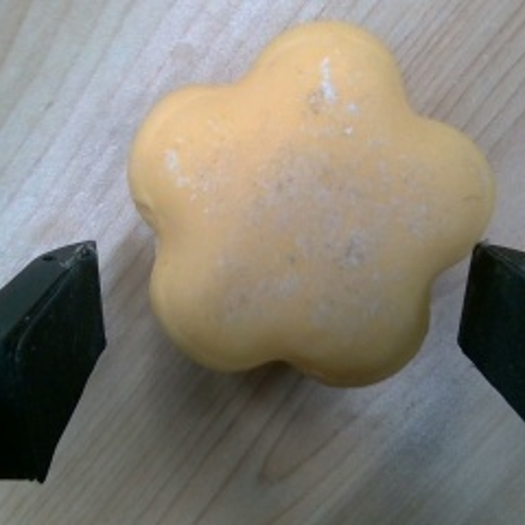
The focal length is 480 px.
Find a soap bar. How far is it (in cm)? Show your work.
Pixel: (313, 193)
Opposite edges: (183, 89), (417, 346)
Size in the image = sqrt((417 - 183)**2 + (346 - 89)**2) = 348 px
Real size ~ 5.7 cm
Distance = focal length * real size / size in the image = 480 * 5.7 / 348 = 7.9 cm
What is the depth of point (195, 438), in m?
0.117
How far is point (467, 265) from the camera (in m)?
0.112
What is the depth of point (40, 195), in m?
0.109
